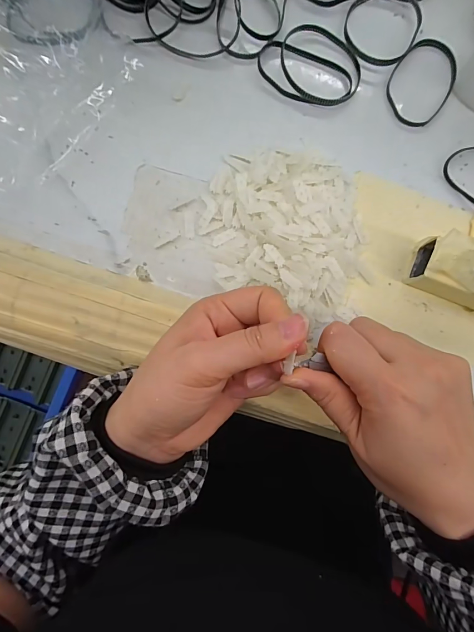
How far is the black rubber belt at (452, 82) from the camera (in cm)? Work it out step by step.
Edges: (445, 44), (397, 120)
Real span ≈ 7.0 cm
Span in pixels = √((445 − 397)² + (120 − 44)²) = 90 px
Focal length ≈ 340 px
Distance = focal length × real span / span in pixels = 340 × 7.0 / 90 = 26.4 cm
